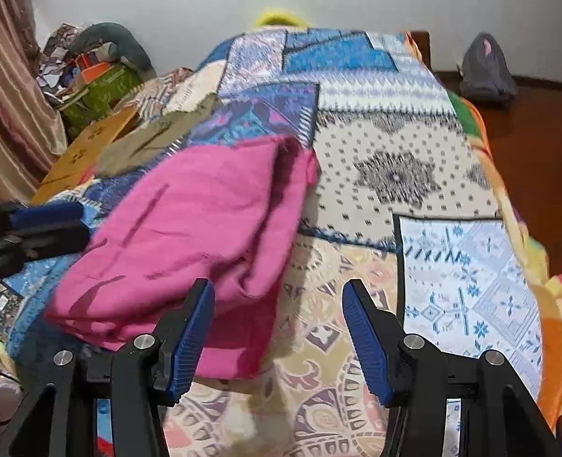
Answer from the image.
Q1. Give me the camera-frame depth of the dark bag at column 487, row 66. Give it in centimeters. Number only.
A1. 102.8

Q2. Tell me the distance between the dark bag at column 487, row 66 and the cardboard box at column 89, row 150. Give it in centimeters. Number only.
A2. 182.9

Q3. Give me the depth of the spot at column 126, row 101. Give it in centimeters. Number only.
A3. 109.4

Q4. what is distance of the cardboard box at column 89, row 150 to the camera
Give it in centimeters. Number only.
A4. 78.6

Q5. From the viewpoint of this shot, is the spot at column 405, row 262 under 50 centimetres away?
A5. yes

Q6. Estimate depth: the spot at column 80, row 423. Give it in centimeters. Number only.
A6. 4.7

